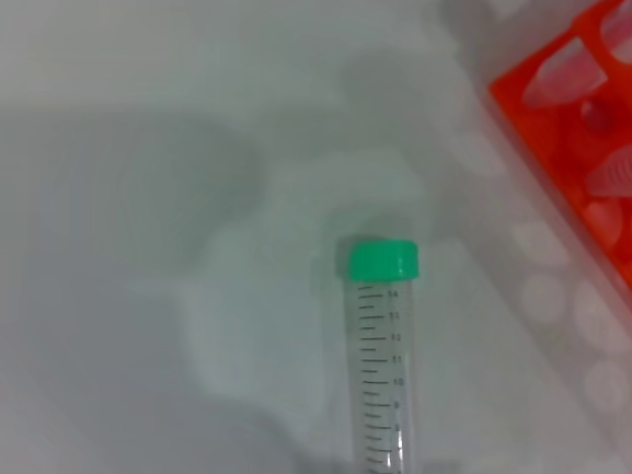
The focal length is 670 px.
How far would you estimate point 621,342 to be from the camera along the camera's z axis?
24.0 centimetres

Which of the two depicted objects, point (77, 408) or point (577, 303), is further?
point (577, 303)

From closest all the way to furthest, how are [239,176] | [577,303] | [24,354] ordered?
[24,354], [239,176], [577,303]

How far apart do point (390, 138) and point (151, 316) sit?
0.099 metres

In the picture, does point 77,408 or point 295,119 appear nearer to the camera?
point 77,408

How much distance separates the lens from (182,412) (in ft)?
0.648

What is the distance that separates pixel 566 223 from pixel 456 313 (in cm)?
5.5

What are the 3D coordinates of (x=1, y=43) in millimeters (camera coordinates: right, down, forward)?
(-94, -58, 201)

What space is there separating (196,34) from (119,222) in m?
0.067

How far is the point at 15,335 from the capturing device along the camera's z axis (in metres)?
0.189

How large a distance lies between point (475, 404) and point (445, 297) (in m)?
0.036

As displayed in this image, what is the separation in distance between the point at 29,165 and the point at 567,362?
0.186 meters

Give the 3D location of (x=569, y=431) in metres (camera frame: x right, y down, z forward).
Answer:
(0.085, 0.066, 0.229)

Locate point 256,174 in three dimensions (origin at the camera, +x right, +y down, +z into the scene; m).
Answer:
(-0.019, -0.020, 0.215)

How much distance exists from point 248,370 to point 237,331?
12mm

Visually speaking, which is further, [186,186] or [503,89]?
[503,89]

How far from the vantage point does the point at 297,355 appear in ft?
0.685

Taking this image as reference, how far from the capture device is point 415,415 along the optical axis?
0.215 metres

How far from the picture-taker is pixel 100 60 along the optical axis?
207 mm

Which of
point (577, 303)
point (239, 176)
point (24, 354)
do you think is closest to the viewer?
point (24, 354)

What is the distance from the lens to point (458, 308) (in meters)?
0.226

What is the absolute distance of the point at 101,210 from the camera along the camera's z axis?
20.0 centimetres

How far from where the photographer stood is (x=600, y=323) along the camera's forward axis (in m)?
0.239
